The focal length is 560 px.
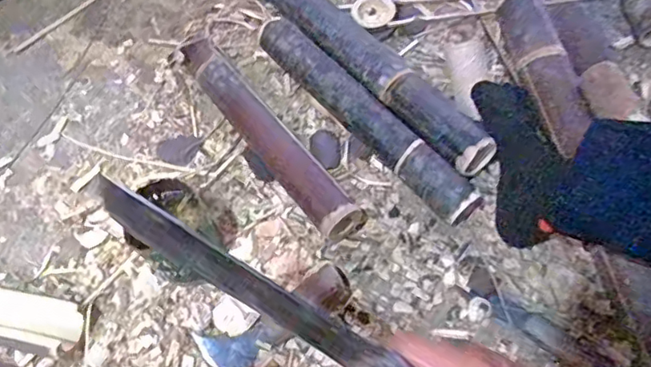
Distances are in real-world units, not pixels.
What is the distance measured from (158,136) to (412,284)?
434 millimetres

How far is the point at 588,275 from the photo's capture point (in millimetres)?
751

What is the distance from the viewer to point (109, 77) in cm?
90.7

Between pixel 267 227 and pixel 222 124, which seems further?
pixel 222 124

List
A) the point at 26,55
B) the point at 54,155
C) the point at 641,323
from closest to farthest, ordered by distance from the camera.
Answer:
the point at 641,323, the point at 54,155, the point at 26,55

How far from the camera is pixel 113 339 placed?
711 millimetres

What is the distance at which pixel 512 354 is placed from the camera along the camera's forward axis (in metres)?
0.714

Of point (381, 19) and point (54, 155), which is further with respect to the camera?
point (381, 19)

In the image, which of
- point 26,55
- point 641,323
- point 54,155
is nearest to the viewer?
point 641,323

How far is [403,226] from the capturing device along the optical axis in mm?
783

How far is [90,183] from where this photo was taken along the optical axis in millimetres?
808

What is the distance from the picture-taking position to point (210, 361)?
704 millimetres

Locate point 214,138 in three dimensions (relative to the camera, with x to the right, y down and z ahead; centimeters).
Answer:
(-17.1, -7.0, 85.0)

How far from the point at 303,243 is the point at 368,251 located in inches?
3.41

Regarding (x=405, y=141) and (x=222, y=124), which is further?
(x=222, y=124)

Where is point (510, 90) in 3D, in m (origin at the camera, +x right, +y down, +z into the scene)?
(0.261, -0.135, 0.826)

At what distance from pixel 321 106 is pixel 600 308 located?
448 mm

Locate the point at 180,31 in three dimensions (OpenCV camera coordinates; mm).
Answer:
(-257, -268, 960)

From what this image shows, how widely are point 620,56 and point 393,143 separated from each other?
0.409m

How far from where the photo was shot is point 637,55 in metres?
0.903

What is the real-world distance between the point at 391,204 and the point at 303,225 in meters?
0.124

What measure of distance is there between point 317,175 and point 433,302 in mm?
216

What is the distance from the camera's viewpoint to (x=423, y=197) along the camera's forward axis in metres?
0.797
